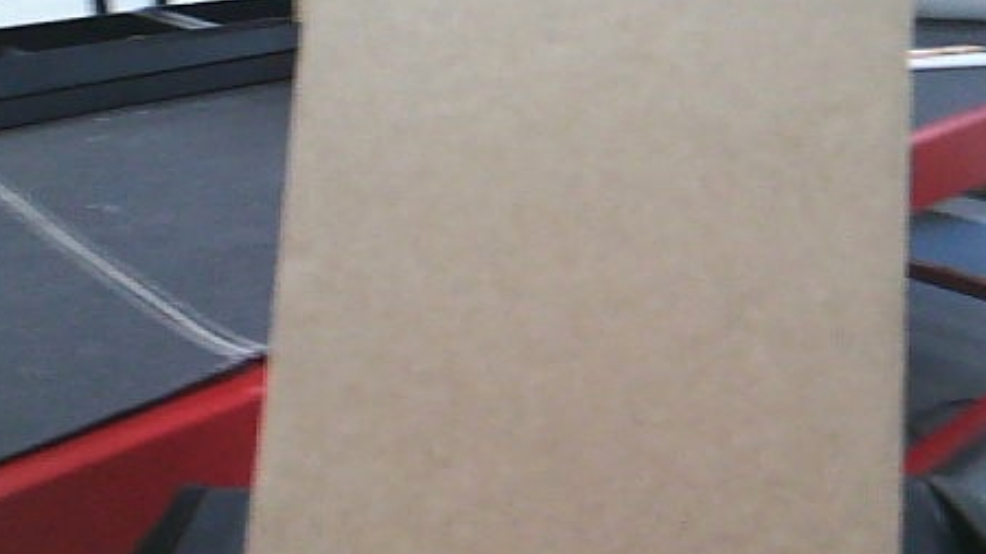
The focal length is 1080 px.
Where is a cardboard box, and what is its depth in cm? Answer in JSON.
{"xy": [592, 252], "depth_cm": 8.3}
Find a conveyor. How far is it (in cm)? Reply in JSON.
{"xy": [47, 296], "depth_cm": 87.7}
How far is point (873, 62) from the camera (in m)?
0.087
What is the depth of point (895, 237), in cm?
8.5
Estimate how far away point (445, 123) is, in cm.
8.5
